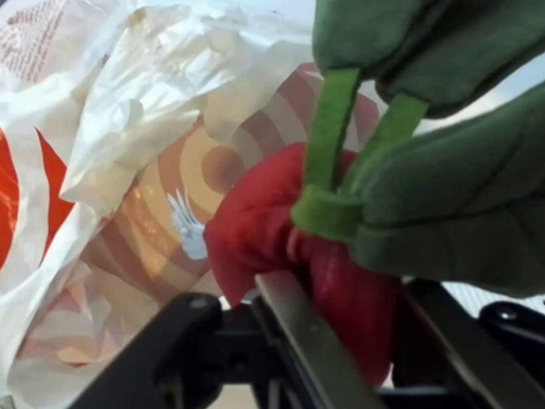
<question>Depth-wise, the surface at (220, 332) or the surface at (397, 299): which comes first?
Options: the surface at (220, 332) | the surface at (397, 299)</question>
<answer>the surface at (220, 332)</answer>
<question>Can you estimate how far the surface at (220, 332) is from the surface at (249, 358)?</question>
<answer>0.5 inches</answer>
<question>i need the depth for the surface at (536, 259)
Options: 1.9 inches | 2.9 inches | 4.5 inches</question>
<answer>4.5 inches</answer>
<question>Let me know the depth of the surface at (394, 283).
Options: 7.5 inches | 3.0 inches | 11.8 inches | 4.7 inches</question>
<answer>4.7 inches</answer>
<question>Would the surface at (450, 181) be more than 2 inches from the camera in this shot?
Options: Yes | No</question>
<answer>Yes</answer>
<question>In the actual world, the surface at (536, 259) is how far from the surface at (509, 207)?</question>
<answer>0.7 inches</answer>
<question>Tell me the distance from the camera to the surface at (249, 358).
Options: 14.6 inches | 4.4 inches | 8.0 inches</question>
<answer>4.4 inches</answer>
<question>How far away from the viewer does the surface at (509, 207) sit?
Options: 2.2 inches | 4.3 inches | 1.1 inches</question>
<answer>4.3 inches</answer>
